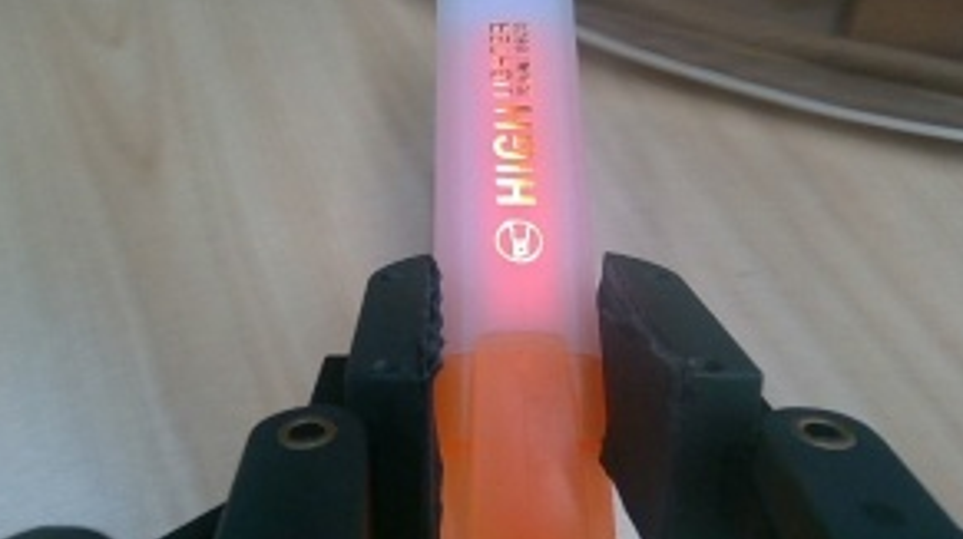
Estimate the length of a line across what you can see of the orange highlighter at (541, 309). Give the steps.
Physical size ≈ 1.8 cm
Endpoints: (445, 309), (594, 309)
Apparent size = 594 − 445 = 149 px
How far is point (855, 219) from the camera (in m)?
0.150
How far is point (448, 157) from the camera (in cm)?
9.9
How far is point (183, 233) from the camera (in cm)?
15.3
